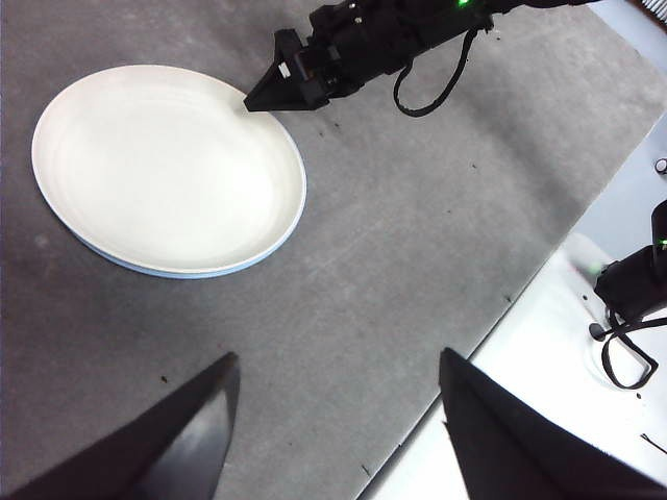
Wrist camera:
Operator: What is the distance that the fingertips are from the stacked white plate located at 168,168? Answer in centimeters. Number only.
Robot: 33
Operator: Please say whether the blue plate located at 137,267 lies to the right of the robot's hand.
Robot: No.
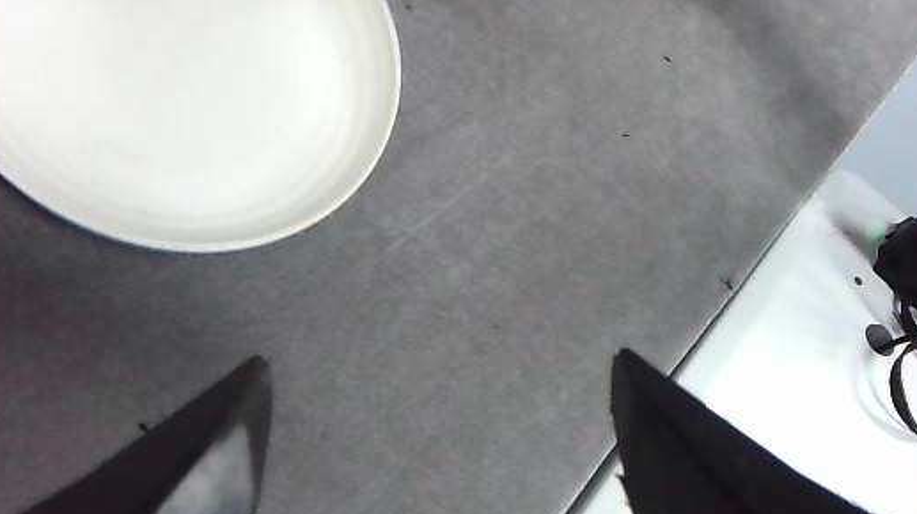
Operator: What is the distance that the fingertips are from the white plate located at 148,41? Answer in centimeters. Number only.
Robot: 32
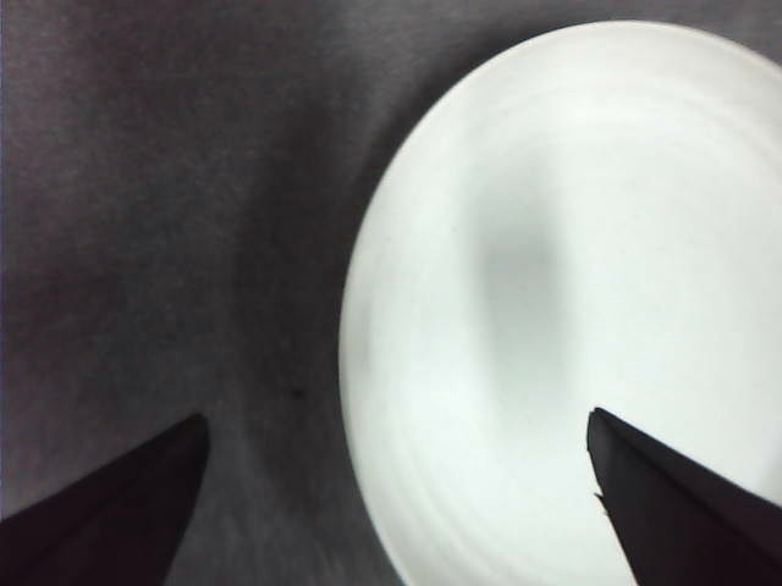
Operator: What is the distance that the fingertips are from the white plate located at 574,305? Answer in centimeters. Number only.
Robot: 10
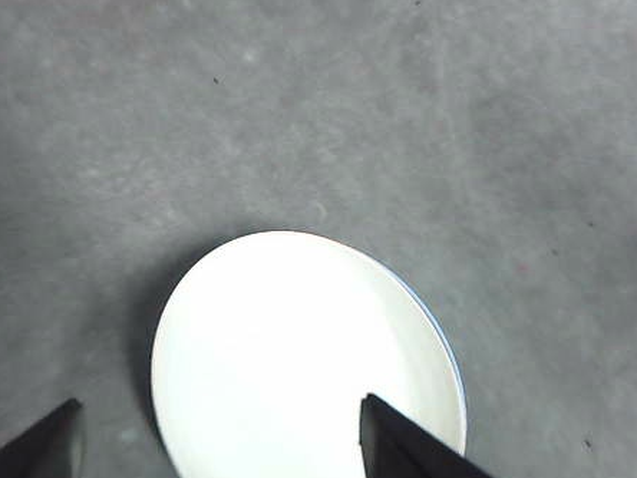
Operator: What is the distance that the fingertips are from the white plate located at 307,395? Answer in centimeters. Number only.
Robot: 30
